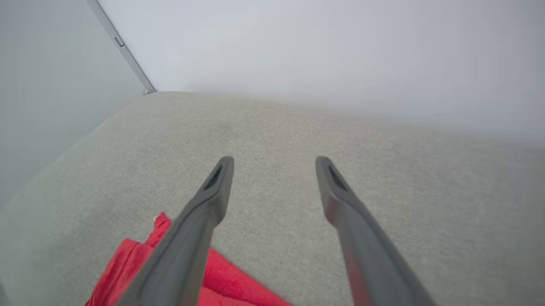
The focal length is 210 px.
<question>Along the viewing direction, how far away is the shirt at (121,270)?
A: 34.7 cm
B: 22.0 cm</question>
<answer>B</answer>
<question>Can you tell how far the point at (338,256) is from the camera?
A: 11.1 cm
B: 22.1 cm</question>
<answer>B</answer>
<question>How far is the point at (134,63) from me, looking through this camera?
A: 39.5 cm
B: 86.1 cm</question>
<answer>B</answer>
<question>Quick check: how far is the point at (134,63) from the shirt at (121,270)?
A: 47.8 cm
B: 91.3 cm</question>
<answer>B</answer>
